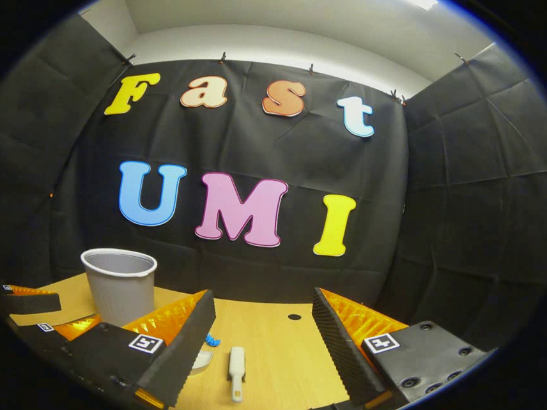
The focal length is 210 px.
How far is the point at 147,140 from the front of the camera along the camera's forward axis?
675 millimetres

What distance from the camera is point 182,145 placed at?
0.704m

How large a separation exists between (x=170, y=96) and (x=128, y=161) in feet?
1.200

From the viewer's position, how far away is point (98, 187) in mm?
634

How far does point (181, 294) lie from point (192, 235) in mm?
300

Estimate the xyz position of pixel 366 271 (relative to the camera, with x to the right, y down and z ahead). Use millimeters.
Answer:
(429, 343, 824)

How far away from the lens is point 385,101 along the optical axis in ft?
2.889

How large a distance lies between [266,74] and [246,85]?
5.09 inches

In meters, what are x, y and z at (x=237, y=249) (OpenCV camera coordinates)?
(-0.134, 0.190, 0.742)

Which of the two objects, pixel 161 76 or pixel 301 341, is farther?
pixel 161 76

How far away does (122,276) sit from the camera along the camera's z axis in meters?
0.296

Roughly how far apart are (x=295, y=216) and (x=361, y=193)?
318 millimetres

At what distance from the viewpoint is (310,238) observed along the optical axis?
2.573 feet

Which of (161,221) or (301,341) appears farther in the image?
(161,221)

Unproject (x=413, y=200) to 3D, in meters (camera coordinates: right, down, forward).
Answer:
(0.672, -0.025, 0.810)

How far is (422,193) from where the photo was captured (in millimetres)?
762

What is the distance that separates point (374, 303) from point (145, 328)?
1.085 metres

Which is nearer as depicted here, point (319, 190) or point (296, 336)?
point (296, 336)

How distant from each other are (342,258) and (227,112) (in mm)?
833

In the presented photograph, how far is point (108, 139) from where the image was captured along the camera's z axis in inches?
25.08

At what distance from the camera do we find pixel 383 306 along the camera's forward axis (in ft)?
2.567
